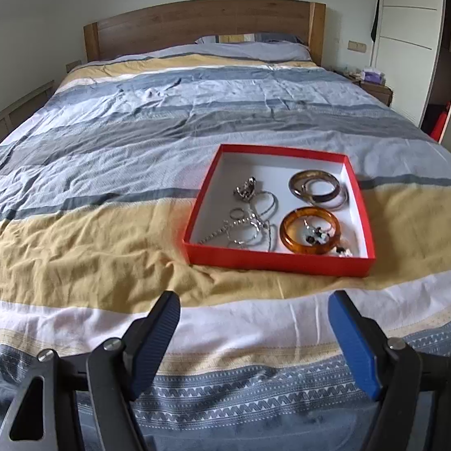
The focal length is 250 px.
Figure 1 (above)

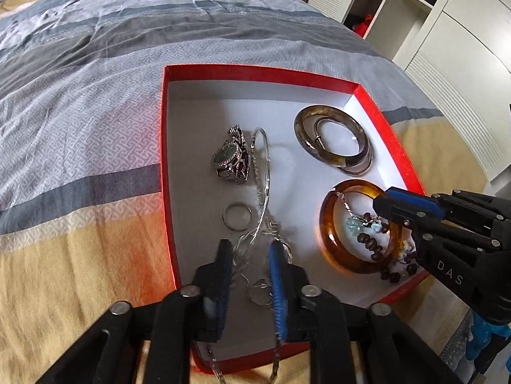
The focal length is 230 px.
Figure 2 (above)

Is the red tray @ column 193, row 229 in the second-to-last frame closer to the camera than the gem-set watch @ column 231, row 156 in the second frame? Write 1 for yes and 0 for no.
0
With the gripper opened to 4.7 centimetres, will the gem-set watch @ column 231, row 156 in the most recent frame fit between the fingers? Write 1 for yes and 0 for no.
1
